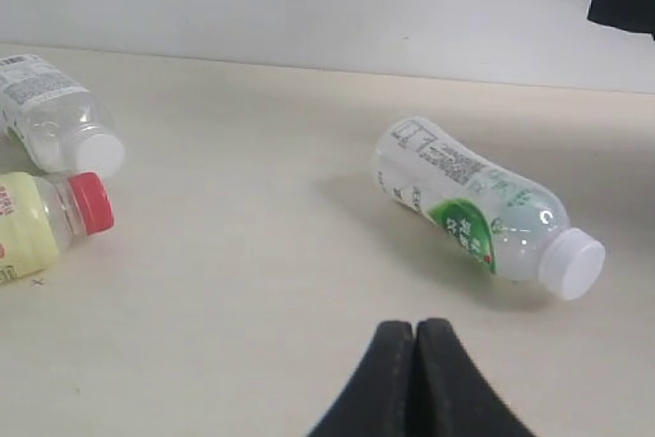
### Does the bottle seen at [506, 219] come in narrower than 100 millimeters?
Yes

### Move the bottle, not the camera: which way, horizontally, gets it centred in the image?
left

